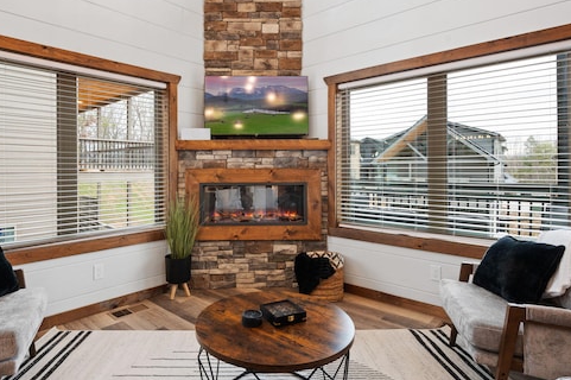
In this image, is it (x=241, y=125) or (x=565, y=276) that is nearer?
(x=565, y=276)

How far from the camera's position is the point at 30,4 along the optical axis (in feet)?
8.29

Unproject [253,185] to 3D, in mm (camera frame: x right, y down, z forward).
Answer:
(-354, -47, 3769)

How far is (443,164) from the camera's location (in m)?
3.30

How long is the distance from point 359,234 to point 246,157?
1.39 meters

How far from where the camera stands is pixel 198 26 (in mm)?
3765

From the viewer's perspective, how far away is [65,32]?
9.03 feet

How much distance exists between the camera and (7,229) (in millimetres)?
2565

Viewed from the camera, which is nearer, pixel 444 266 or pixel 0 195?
pixel 0 195

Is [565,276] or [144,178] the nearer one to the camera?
[565,276]

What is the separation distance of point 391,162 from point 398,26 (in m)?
1.26

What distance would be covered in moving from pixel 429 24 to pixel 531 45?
80 centimetres

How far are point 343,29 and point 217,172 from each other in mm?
1970

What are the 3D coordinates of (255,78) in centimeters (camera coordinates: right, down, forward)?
(-33, -118, 372)

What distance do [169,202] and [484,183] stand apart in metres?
2.92

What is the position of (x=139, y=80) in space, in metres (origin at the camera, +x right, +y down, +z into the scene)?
(-1.44, -1.08, 3.32)

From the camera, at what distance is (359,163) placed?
3.79m

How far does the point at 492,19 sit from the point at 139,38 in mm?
3050

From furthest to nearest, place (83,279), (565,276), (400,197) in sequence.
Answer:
(400,197) > (83,279) > (565,276)

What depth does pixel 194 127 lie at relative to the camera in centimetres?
379

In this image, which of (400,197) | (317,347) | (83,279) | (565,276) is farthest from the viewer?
(400,197)

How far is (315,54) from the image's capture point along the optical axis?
387 cm

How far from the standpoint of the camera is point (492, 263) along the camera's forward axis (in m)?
2.47
